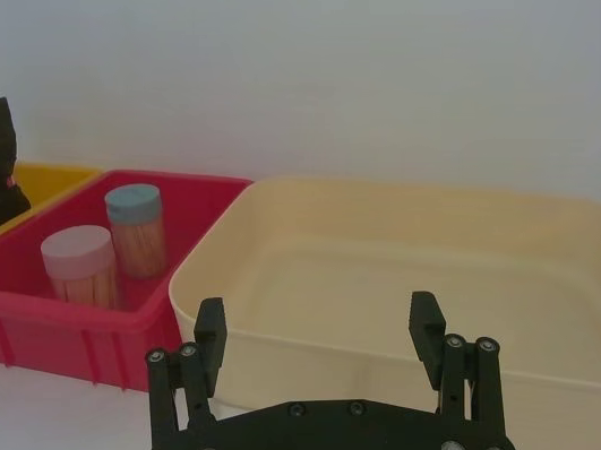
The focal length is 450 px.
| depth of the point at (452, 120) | 46.7 centimeters |
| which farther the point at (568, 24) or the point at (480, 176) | the point at (480, 176) |
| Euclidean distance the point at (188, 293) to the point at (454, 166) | 32.4 centimeters |
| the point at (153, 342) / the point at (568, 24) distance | 44.7 centimeters |
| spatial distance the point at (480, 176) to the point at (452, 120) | 7.2 centimeters |
